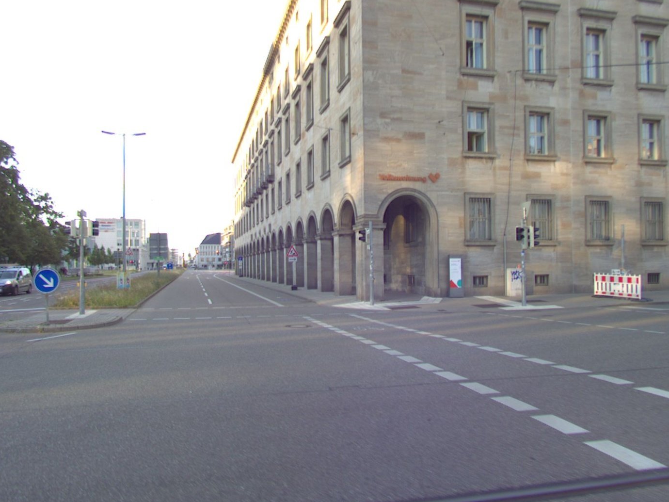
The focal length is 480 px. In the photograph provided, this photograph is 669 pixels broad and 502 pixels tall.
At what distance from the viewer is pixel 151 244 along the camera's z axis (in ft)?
174

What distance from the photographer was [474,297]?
76.0 ft

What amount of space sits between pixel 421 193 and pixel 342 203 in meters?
4.22

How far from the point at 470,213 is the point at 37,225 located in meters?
71.0

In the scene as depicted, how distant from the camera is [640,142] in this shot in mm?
26225

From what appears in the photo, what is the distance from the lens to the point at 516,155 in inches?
951

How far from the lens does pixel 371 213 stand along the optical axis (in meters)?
21.8

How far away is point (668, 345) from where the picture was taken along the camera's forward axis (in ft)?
31.5

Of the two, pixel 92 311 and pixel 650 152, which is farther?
pixel 650 152

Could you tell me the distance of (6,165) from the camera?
193ft

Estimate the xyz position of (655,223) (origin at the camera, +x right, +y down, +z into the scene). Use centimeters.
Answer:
(1654, -135, 2635)

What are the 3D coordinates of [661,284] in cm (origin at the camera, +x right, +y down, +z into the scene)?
(1686, 170, 2638)

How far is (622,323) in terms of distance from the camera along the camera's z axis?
14240mm

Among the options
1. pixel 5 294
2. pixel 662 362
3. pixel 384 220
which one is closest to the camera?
pixel 662 362

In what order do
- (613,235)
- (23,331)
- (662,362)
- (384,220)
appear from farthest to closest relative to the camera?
(613,235) → (384,220) → (23,331) → (662,362)

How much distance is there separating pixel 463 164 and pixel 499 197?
7.76ft

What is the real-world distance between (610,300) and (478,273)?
5.52 m

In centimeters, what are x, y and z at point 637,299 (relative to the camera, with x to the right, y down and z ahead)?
(1327, 209, 2229)

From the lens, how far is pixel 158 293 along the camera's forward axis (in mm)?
29985

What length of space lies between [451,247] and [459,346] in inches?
542

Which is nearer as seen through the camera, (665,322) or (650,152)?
(665,322)

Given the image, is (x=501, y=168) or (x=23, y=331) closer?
(x=23, y=331)

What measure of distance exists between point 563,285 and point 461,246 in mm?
5834
